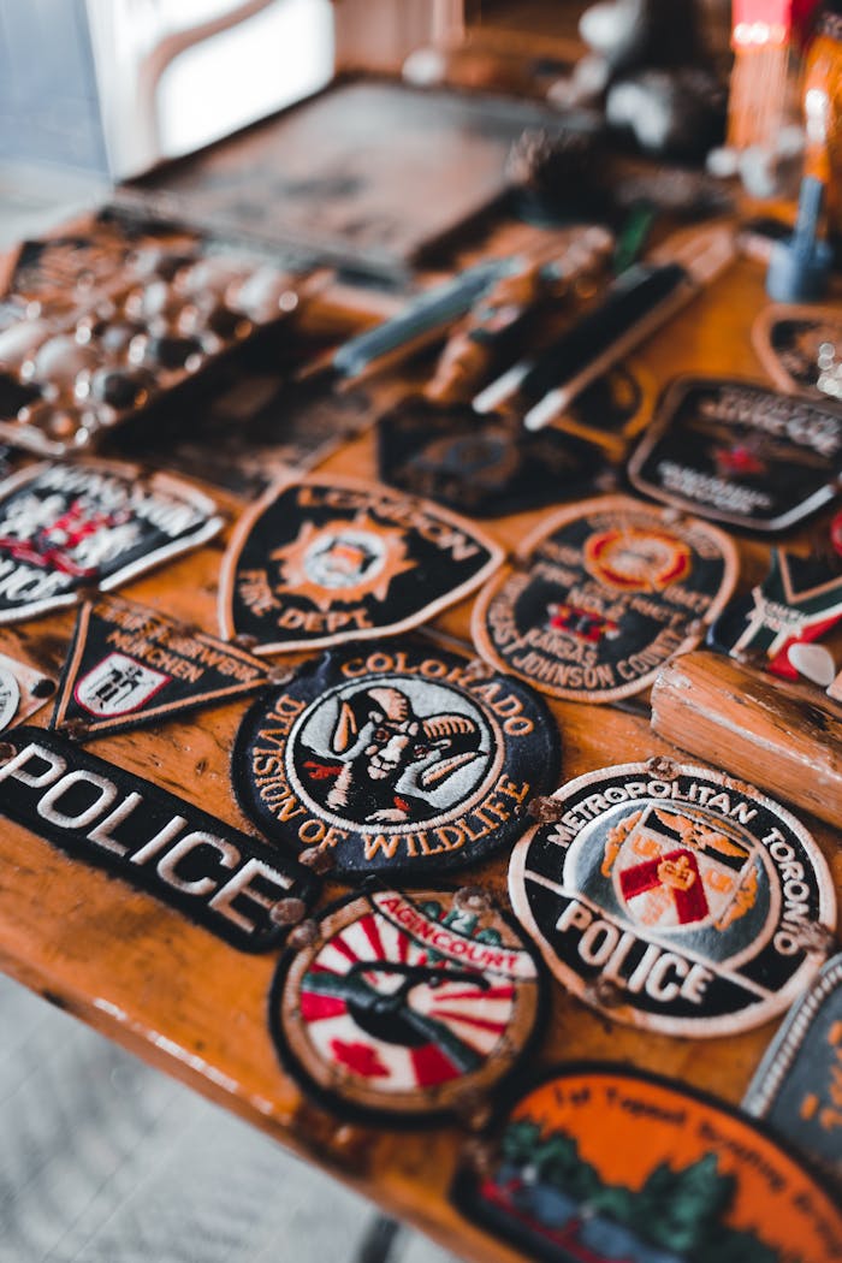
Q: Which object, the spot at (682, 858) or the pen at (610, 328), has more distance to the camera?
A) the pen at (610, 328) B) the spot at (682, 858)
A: A
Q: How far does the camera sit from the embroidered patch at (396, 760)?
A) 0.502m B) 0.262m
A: A
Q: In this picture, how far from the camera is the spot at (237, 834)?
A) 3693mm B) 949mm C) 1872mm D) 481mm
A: D
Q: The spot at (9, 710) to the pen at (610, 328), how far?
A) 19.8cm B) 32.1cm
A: B
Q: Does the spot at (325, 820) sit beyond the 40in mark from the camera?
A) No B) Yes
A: A
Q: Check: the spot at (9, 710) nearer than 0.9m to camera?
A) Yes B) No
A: A
